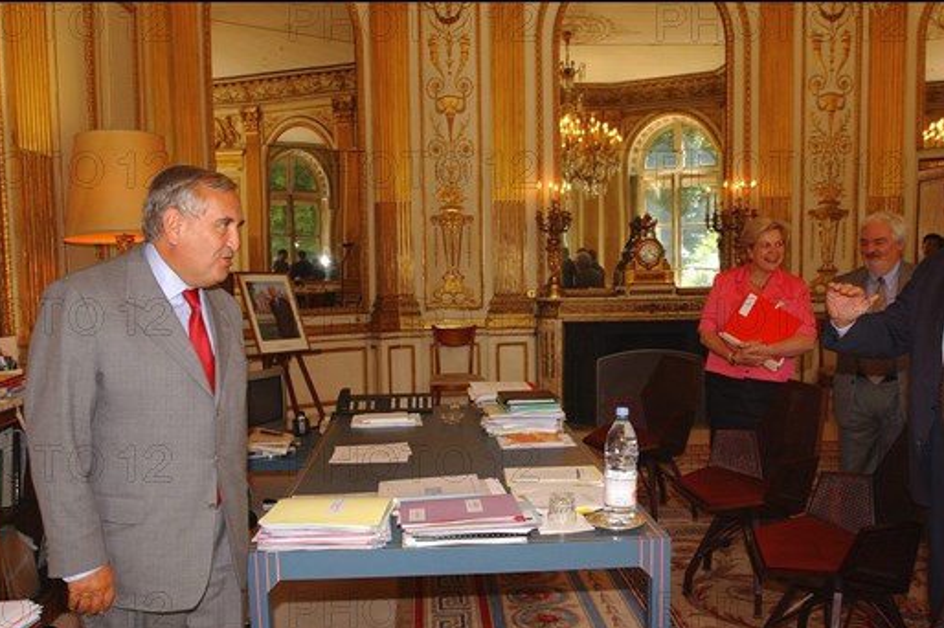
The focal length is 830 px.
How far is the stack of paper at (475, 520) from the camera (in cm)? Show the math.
Opposite edges: (395, 521), (538, 516)
Actual size ≈ 34.5 cm
Size in the image = √((538 − 395)² + (521 − 516)²) = 143 px
Depth = focal length × actual size ÷ size in the image = 830 × 34.5 ÷ 143 = 200.2 cm
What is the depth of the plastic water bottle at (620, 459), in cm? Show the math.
Opposite edges: (622, 405), (619, 527)
Actual size ≈ 31.1 cm
Size in the image = √((622 − 619)² + (527 − 405)²) = 122 px
Depth = focal length × actual size ÷ size in the image = 830 × 31.1 ÷ 122 = 211.6 cm
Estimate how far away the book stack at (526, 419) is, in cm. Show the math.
Opposite edges: (480, 420), (565, 418)
Actual size ≈ 33.6 cm
Size in the image = √((565 − 480)² + (420 − 418)²) = 85 px
Depth = focal length × actual size ÷ size in the image = 830 × 33.6 ÷ 85 = 328.1 cm
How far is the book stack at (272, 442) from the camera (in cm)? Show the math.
Opposite edges: (248, 440), (296, 447)
Actual size ≈ 23.1 cm
Size in the image = √((296 − 248)² + (447 − 440)²) = 49 px
Depth = focal length × actual size ÷ size in the image = 830 × 23.1 ÷ 49 = 391.3 cm
